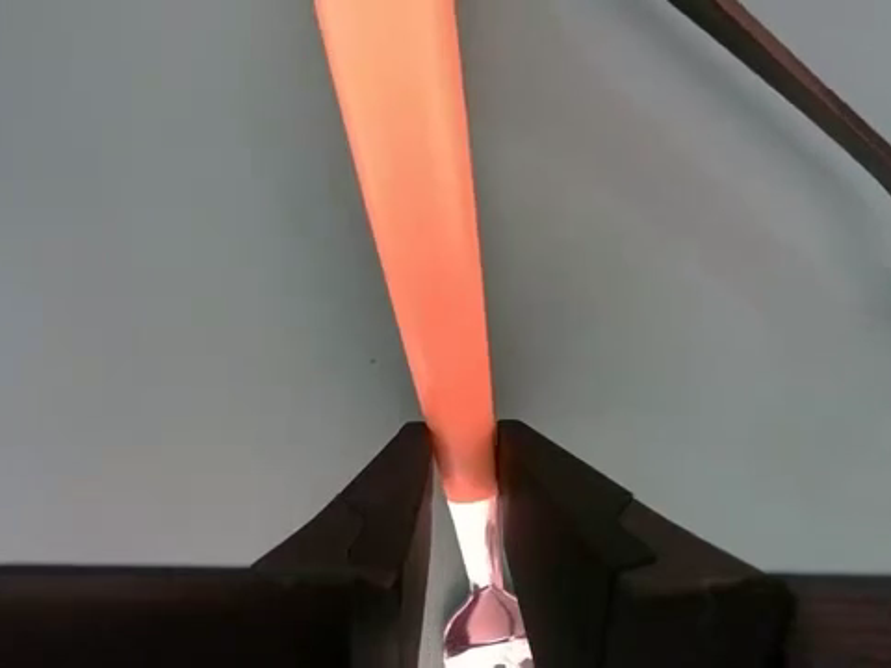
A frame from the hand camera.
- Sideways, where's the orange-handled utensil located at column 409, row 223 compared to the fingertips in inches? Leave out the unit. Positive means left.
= +0.4
